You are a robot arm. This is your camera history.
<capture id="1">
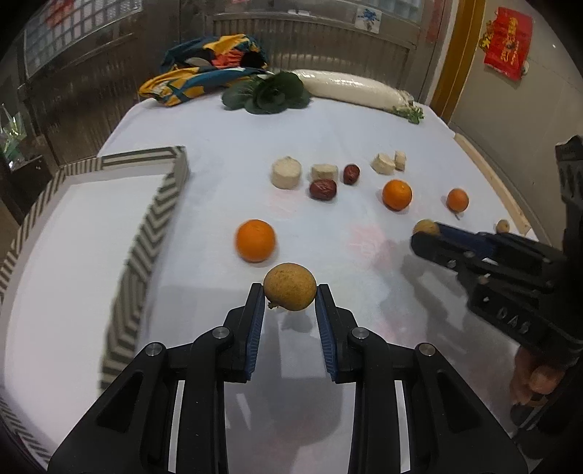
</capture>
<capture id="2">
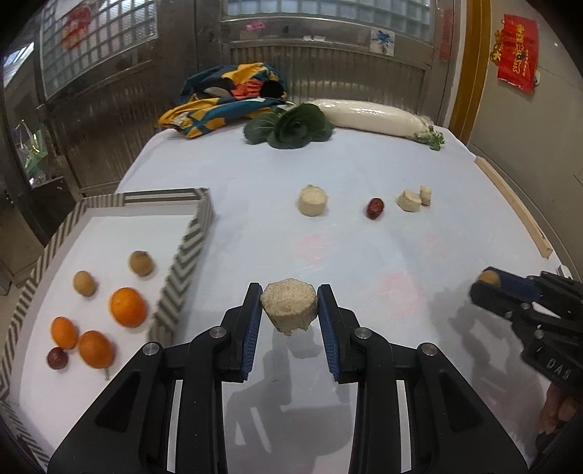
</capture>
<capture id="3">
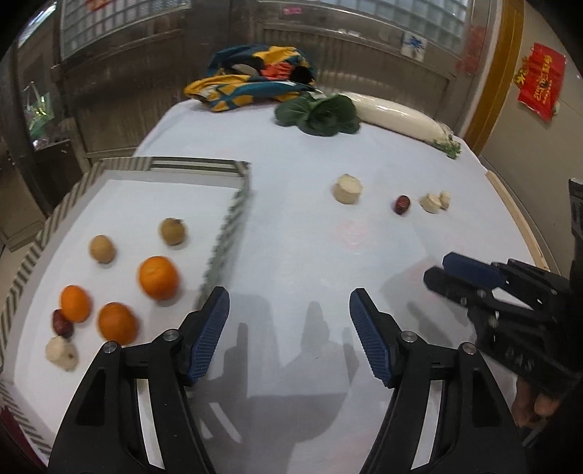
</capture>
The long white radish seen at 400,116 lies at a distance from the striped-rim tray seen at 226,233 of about 18.2 inches.
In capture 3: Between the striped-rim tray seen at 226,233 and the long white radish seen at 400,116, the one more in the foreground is the striped-rim tray.
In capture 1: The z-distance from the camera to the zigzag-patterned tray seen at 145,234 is 5.7 inches.
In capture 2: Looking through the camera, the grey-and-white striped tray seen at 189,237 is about 7.1 inches away.
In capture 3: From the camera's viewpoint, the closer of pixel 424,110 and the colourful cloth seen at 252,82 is the colourful cloth seen at 252,82.
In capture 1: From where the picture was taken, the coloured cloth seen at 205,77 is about 14.3 inches away.
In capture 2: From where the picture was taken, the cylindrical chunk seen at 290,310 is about 4.0 inches away.
